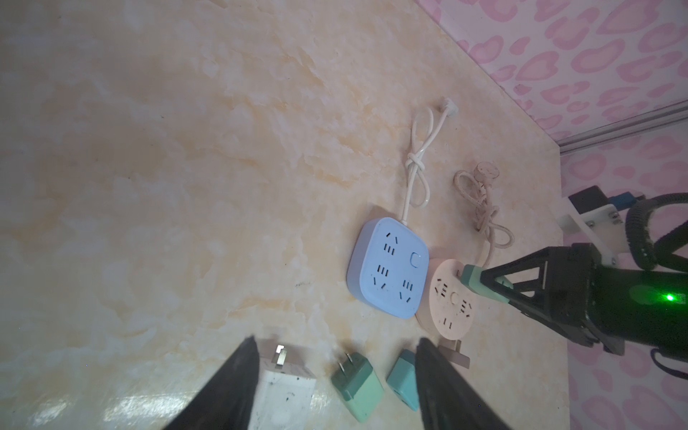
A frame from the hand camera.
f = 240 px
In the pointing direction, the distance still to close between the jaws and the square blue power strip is 16.9 cm.
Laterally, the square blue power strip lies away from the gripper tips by 6.9 cm to the right.
